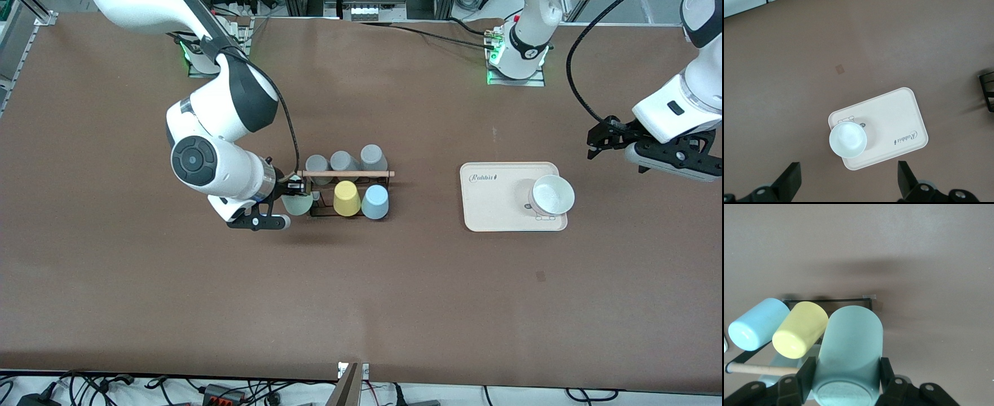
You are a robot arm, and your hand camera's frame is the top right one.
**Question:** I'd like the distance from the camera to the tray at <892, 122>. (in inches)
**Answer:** 22.0in

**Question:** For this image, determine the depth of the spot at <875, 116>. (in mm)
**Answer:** 561mm

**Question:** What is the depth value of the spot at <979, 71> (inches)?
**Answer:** 21.2in

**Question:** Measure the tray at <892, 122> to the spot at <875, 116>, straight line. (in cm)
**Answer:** 6.2cm

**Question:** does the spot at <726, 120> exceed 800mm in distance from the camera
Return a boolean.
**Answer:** False

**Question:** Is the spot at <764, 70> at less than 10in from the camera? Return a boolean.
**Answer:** False

